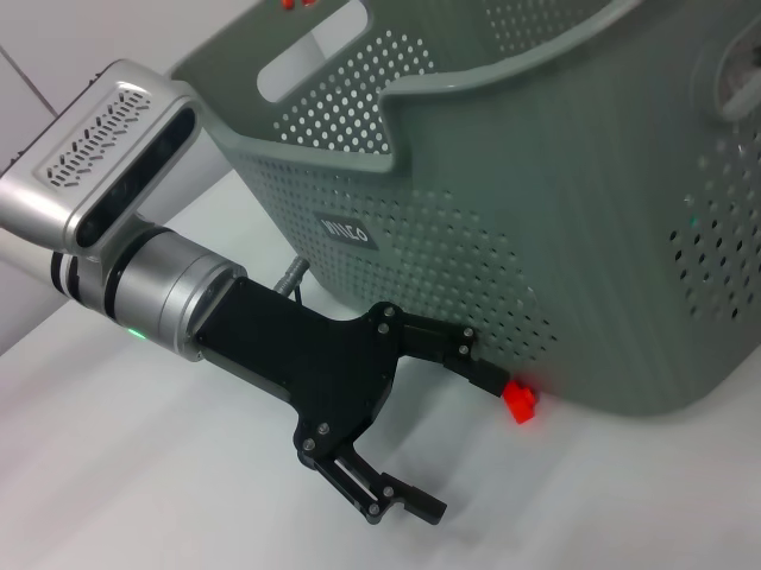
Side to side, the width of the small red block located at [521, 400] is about 0.016 m.
